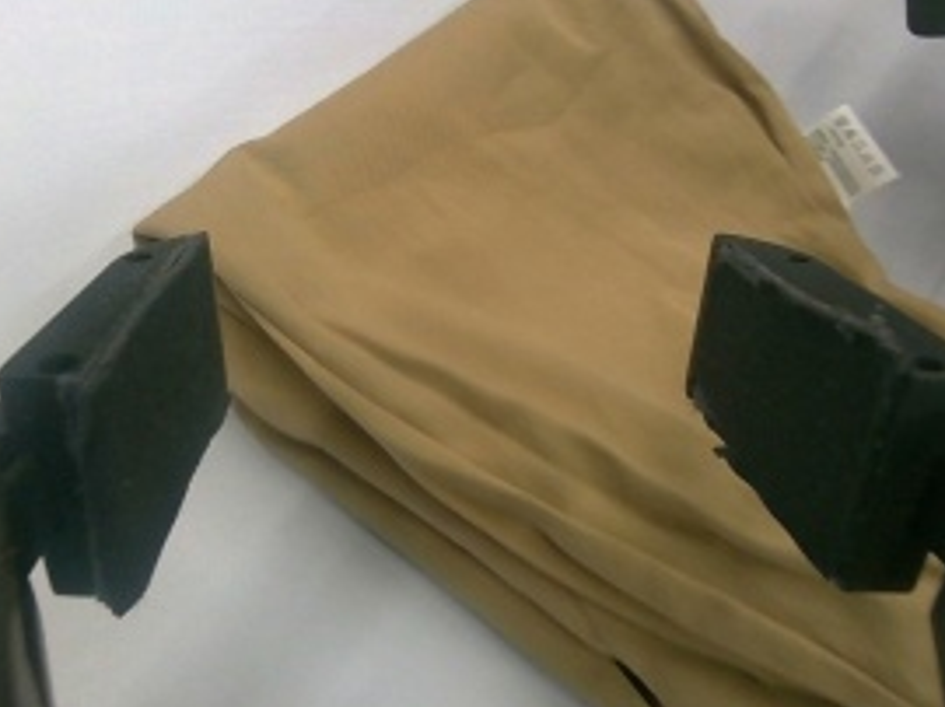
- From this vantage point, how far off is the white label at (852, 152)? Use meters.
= 0.214
